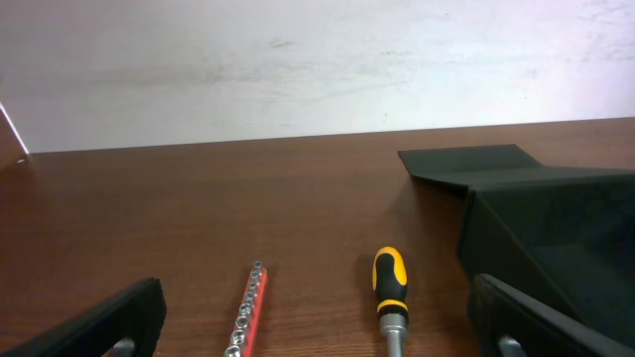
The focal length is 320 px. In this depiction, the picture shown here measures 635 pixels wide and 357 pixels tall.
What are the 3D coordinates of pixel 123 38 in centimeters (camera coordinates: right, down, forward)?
(-31.7, -23.0, 51.8)

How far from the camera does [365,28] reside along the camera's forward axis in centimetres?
53.0

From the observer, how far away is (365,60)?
556 millimetres

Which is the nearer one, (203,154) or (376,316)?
(376,316)

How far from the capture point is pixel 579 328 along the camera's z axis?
6.2 centimetres

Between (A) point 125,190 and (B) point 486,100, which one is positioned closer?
(A) point 125,190

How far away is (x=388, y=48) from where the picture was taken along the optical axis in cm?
54.8

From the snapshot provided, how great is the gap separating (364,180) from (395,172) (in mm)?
55

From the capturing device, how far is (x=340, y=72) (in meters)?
0.565

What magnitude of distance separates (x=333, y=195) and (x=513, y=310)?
0.370m

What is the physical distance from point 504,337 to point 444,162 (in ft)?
1.515

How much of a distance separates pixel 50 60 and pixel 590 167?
87.6cm

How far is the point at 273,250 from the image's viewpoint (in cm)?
35.6

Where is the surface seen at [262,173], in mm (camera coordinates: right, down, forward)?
(-88, -10, 506)

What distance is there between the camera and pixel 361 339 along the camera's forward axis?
0.261 meters

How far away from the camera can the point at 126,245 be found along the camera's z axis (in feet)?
1.222

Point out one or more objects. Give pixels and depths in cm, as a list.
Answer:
- yellow-black screwdriver (390,297): 26.6 cm
- red socket rail (248,310): 26.6 cm

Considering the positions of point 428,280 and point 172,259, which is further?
point 172,259
